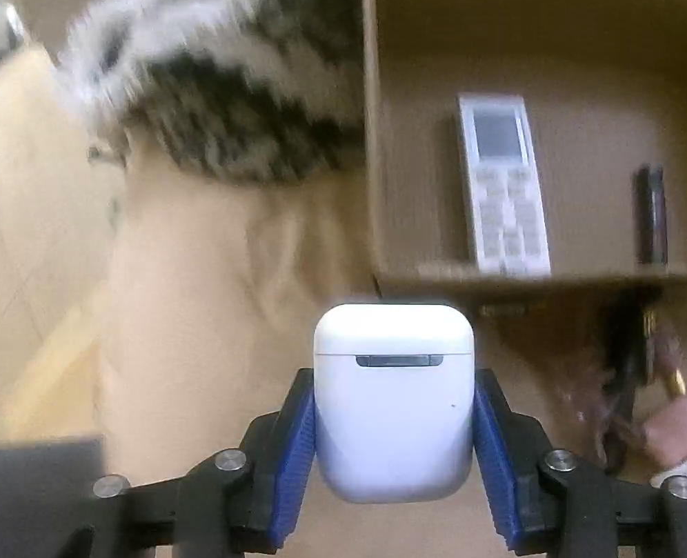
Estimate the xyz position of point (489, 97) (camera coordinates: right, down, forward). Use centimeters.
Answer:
(10.4, -13.4, 27.9)

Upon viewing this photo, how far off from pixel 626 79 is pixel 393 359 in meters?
0.334

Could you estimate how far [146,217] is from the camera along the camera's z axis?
0.312 m

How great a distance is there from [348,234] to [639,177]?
0.732 feet

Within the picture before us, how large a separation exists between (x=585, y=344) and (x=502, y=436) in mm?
180

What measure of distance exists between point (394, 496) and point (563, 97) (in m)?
0.304

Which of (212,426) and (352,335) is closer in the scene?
(352,335)

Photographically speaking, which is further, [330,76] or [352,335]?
[330,76]

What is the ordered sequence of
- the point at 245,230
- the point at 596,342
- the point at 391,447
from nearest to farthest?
the point at 391,447
the point at 596,342
the point at 245,230

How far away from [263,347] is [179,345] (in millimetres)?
58

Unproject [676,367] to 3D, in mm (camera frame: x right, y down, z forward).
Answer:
(213, 60, 210)

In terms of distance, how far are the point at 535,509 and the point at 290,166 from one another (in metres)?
0.274

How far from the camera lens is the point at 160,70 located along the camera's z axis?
0.930 ft

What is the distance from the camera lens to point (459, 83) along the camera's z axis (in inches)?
11.15

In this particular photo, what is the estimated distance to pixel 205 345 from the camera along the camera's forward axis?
255 millimetres

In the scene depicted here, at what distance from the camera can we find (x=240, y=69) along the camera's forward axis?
260 mm

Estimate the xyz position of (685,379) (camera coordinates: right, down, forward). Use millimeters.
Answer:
(219, 69, 205)

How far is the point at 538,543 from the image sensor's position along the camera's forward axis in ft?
0.199

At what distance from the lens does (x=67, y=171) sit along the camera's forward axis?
93.7cm

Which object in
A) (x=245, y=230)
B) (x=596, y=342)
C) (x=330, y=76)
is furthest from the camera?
(x=245, y=230)

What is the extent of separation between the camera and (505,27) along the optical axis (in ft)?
0.805

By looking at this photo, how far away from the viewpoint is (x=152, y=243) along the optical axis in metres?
0.299

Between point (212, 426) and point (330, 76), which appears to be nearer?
point (212, 426)
